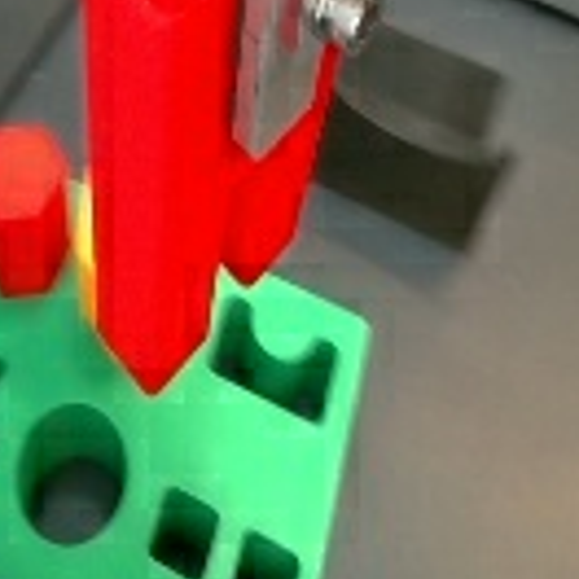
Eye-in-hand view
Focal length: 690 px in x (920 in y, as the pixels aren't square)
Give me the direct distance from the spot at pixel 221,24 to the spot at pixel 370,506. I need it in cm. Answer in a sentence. They're about 30.4 cm apart.
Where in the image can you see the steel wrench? There isn't a steel wrench in this view.
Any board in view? Yep
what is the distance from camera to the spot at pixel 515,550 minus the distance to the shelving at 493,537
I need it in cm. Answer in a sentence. I don't see the shelving anywhere in the frame.
